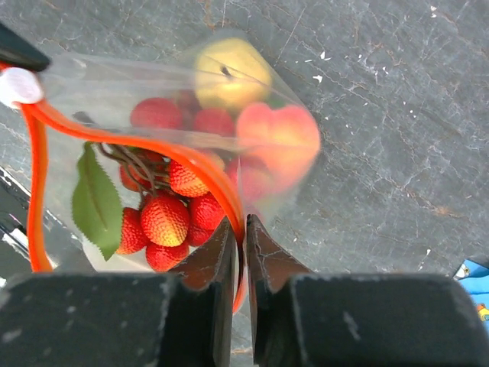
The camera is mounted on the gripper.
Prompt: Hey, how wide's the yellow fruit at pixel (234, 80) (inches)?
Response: around 3.3 in

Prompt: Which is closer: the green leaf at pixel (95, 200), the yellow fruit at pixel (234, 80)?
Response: the green leaf

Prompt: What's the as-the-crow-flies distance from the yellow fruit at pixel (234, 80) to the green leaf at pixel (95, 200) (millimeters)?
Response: around 197 mm

